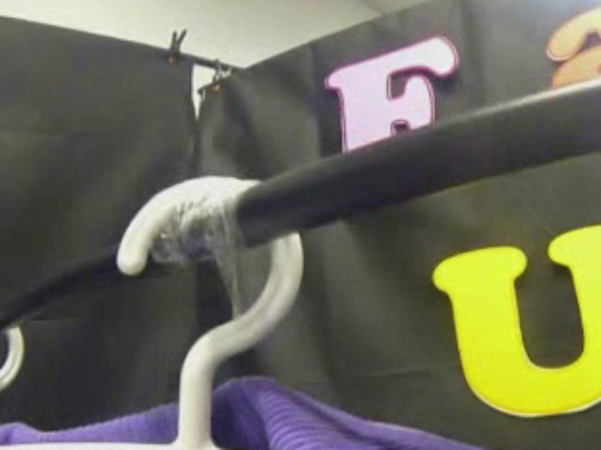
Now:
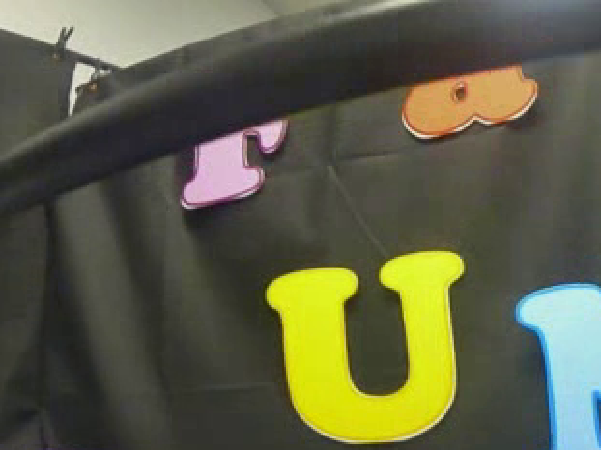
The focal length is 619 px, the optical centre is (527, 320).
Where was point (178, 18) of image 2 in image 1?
[277, 15]
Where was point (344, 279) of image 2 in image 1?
[512, 257]
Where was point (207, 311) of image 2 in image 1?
[373, 298]
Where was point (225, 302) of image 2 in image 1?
[390, 287]
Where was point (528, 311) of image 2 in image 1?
out of view
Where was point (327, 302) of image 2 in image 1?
[496, 281]
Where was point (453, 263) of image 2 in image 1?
out of view
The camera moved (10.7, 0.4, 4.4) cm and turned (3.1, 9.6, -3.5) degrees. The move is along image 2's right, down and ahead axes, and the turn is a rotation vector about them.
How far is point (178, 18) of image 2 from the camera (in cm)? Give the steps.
In image 1: (277, 15)
Lens distortion: too large to triangulate
Depth ≈ 201.0 cm
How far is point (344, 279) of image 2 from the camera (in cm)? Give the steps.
In image 1: (512, 257)
Lens distortion: too large to triangulate
Depth ≈ 95.4 cm
